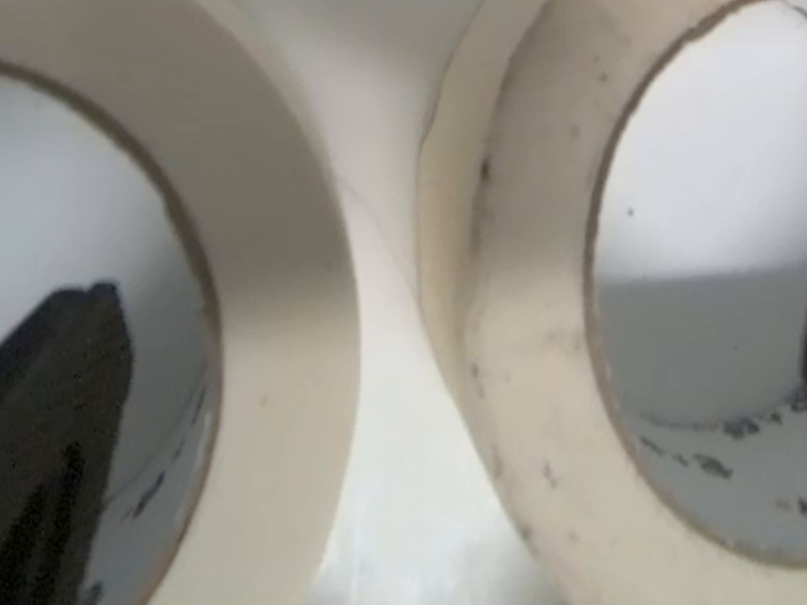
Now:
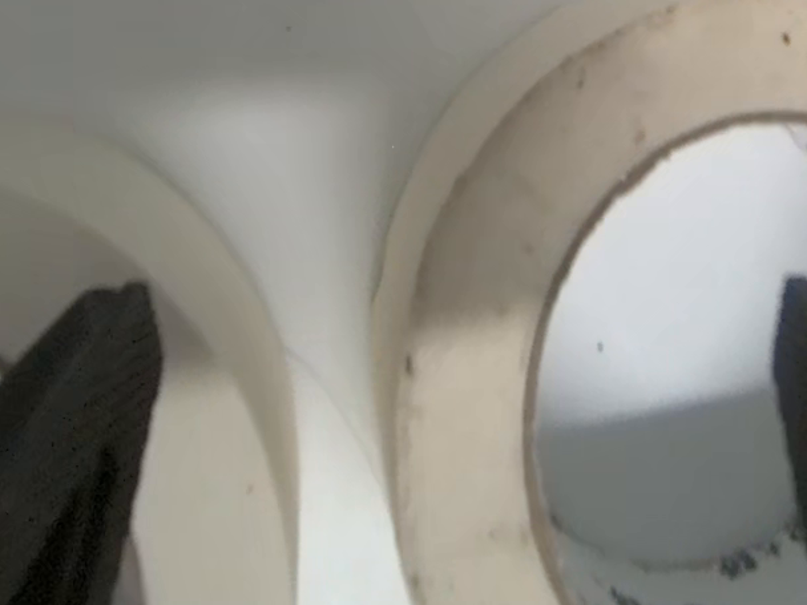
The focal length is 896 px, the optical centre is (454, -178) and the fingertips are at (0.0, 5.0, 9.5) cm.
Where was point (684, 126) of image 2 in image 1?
out of view
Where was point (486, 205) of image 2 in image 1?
[569, 31]
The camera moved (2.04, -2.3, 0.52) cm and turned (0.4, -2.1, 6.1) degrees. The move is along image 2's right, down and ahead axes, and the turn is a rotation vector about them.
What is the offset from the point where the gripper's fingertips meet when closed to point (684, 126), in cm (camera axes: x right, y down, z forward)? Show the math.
In image 1: out of view, so can't triangulate
Depth ≈ 13.5 cm
Right of the camera ≈ 3.5 cm
Down from the camera ≈ 4.3 cm
From the fingertips = (right, down, depth) − fingertips = (3.5, 4.3, 13.5) − (0.0, 5.0, 9.5) = (3.5, -0.7, 4.0) cm
Between the fingers? no
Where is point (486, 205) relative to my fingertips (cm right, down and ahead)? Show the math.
In image 1: (569, 31)
Lens distortion: small
With the camera's turn undone = (569, 31) rotated by (-0.4, 2.1, -6.1) degrees = (625, 24)
Shift in y = 24 − 205 = -181 px
Pixels from centre = 24 − (-178) = 202 px
Depth = (focal length × move down − pixels from centre × move ahead) ÷ shift = (896 × (-2.3) − 202 × 0.52) ÷ (-181) = (-2060.8 − 105.04) ÷ (-181) = -2165.84 ÷ (-181) = 12.0 cm
Right of the camera ≈ 0.4 cm
Down from the camera ≈ 4.8 cm
From the fingertips = (right, down, depth) − fingertips = (0.4, 4.8, 12.0) − (0.0, 5.0, 9.5) = (0.4, -0.2, 2.5) cm
Between the fingers? no
